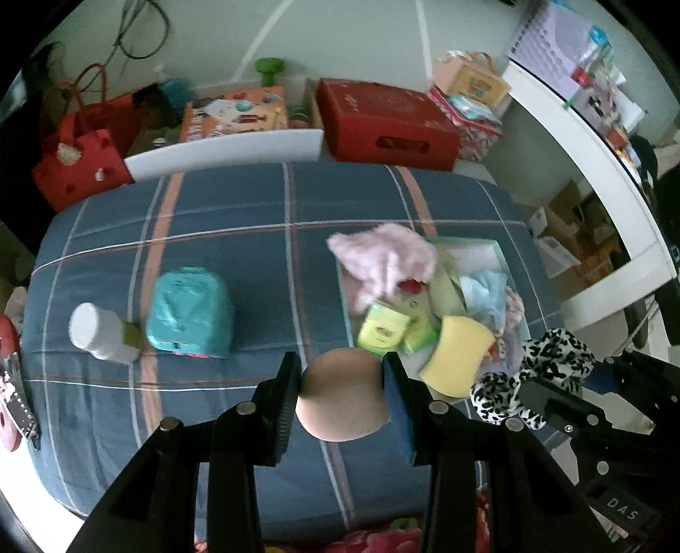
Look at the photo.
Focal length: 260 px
how far away is pixel (449, 84) from the camera in this shot
[meters]
Answer: 0.506 m
Looking at this photo, what's the depth of pixel (322, 115) in meters?
Answer: 0.548 m
Where along the depth axis is pixel (236, 316), counting from the camera in meters?
Answer: 0.302 m
How far into the scene is pixel (506, 133), counting from the camera in meters?
Answer: 0.777 m
How far apart, point to point, are pixel (555, 243) and pixel (161, 407) in meters?
Answer: 0.972 m
Roughly how far is pixel (322, 115) from pixel (506, 133) in the actual scene in meters?
Answer: 0.813 m
